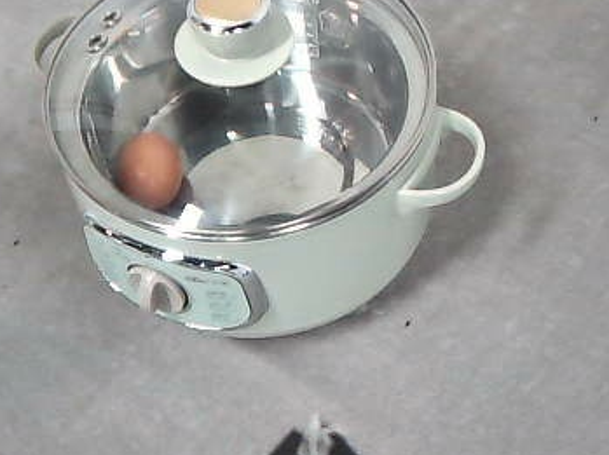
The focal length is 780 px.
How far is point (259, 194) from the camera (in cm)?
56.6
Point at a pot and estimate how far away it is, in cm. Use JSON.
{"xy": [246, 142], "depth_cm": 58.5}
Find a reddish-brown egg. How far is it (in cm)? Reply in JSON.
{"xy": [152, 168], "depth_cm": 51.0}
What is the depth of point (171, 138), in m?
0.55
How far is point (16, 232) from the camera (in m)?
0.59
